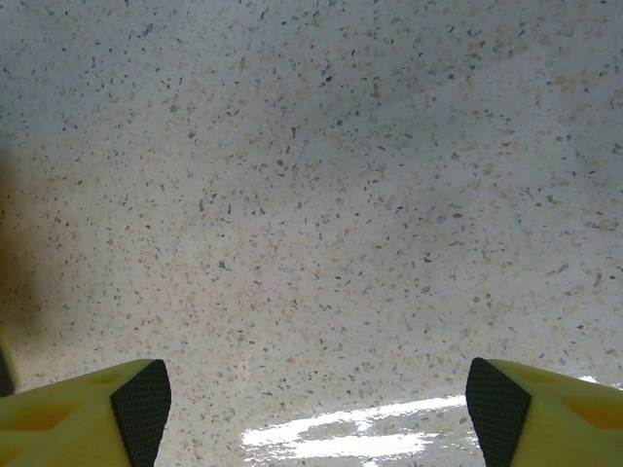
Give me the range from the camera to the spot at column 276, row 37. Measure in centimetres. approximately 17.7 centimetres
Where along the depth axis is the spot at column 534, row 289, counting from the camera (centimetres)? approximately 15.2 centimetres
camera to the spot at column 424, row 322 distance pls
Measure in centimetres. approximately 16.6 centimetres
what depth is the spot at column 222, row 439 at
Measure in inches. approximately 7.9 inches
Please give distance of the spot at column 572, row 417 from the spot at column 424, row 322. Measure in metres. approximately 0.104 metres
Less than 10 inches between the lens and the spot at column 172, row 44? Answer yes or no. yes
